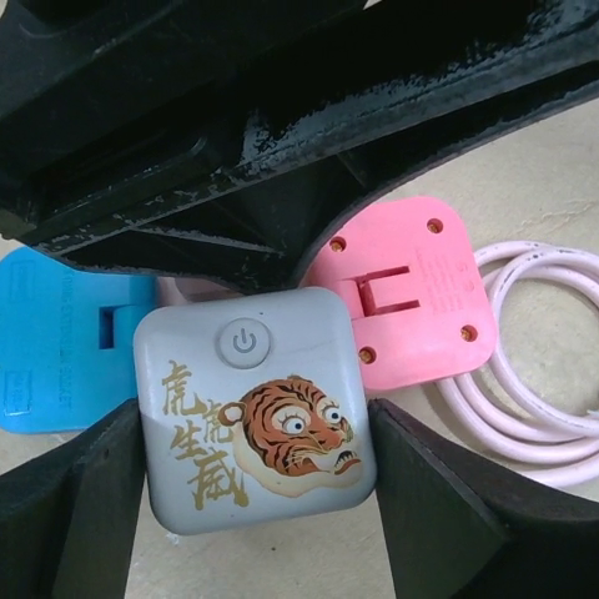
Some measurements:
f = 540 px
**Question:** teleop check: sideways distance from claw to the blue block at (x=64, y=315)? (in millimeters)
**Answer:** 65 mm left

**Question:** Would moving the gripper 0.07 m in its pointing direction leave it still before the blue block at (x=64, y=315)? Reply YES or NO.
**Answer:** NO

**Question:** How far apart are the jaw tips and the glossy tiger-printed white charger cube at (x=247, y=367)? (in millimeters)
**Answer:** 19 mm

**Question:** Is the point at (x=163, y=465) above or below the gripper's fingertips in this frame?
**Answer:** below

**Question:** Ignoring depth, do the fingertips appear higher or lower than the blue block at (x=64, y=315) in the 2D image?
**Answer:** lower

